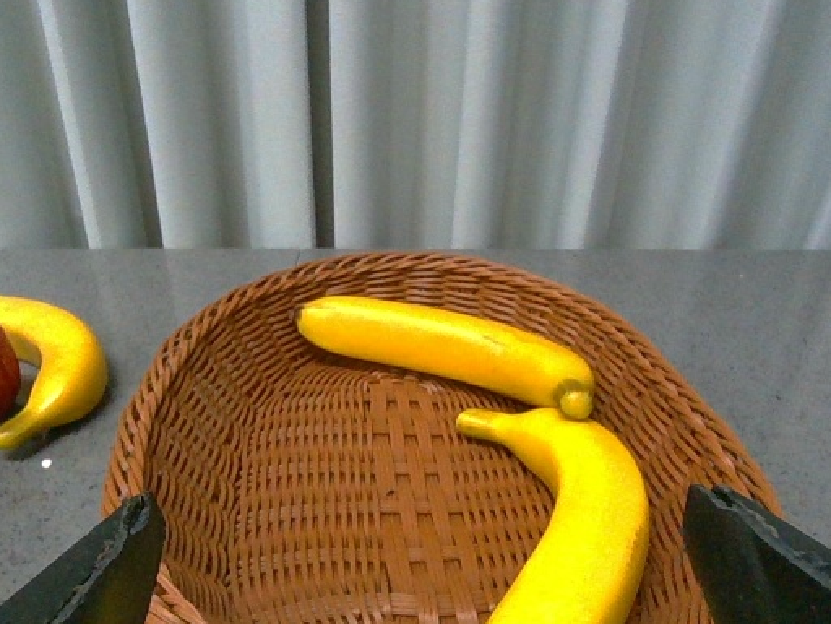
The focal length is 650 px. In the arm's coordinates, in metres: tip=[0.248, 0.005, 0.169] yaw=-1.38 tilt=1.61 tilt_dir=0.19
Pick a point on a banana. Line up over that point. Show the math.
Banana: pixel (497, 356)
Spot straight below the gripper: below the picture
Gap right in the picture ≈ 0.069 m
Gap up in the picture ≈ 0.241 m
Picture right, in the arm's axes = (cos(yaw), sin(yaw)) = (cos(-1.38), sin(-1.38)) = (0.190, -0.982)
Picture up, in the arm's axes = (-sin(yaw), cos(yaw)) = (0.982, 0.190)
Move = gap right × picture right + gap up × picture up = 0.069 × (0.190, -0.982) + 0.241 × (0.982, 0.190) = (0.250, -0.022) m
Target = tip + move = (0.248, 0.005) + (0.250, -0.022) = (0.498, -0.017) m
Length of the move = √(0.250² + (-0.022)²) = 0.251 m
Lined up already (within 0.02 m)? 0.251 ≥ 0.02, so no
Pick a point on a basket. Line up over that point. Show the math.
Basket: pixel (348, 538)
Spot straight below the gripper: below the picture
Gap right in the picture ≈ -0.013 m
Gap up in the picture ≈ 0.143 m
Picture right, in the arm's axes = (cos(yaw), sin(yaw)) = (cos(-1.38), sin(-1.38)) = (0.190, -0.982)
Picture up, in the arm's axes = (-sin(yaw), cos(yaw)) = (0.982, 0.190)
Move = gap right × picture right + gap up × picture up = -0.013 × (0.190, -0.982) + 0.143 × (0.982, 0.190) = (0.138, 0.040) m
Target = tip + move = (0.248, 0.005) + (0.138, 0.040) = (0.386, 0.045) m
Length of the move = √(0.138² + 0.040²) = 0.144 m
Lined up already (within 0.02 m)? 0.144 ≥ 0.02, so no
